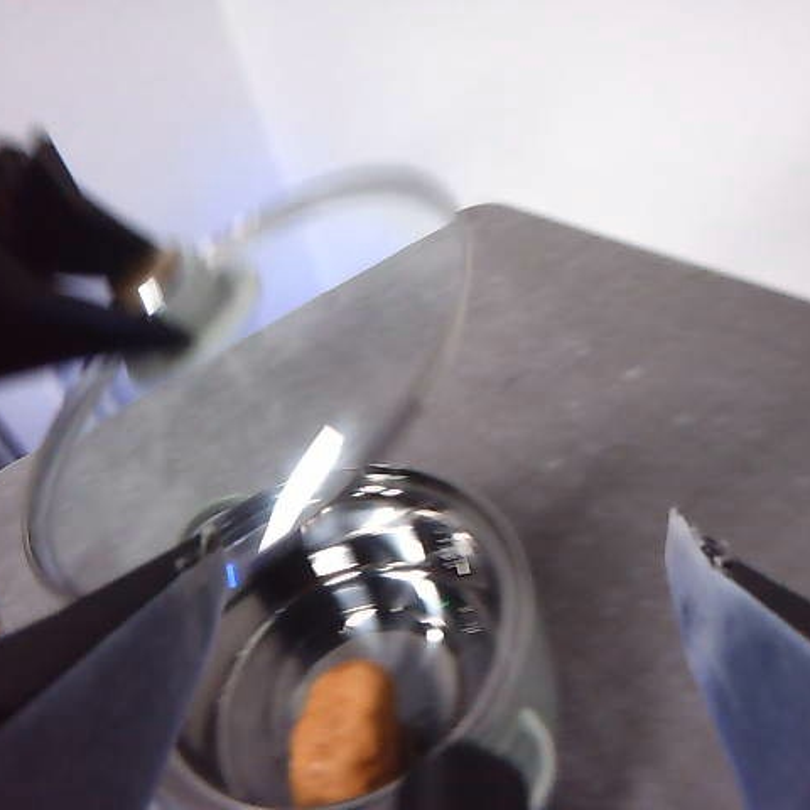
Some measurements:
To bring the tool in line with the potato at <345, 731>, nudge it left.
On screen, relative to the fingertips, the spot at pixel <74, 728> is lower.
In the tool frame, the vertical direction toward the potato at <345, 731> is down.
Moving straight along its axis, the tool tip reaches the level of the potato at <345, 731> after 8 in.
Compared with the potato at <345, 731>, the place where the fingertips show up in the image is higher.
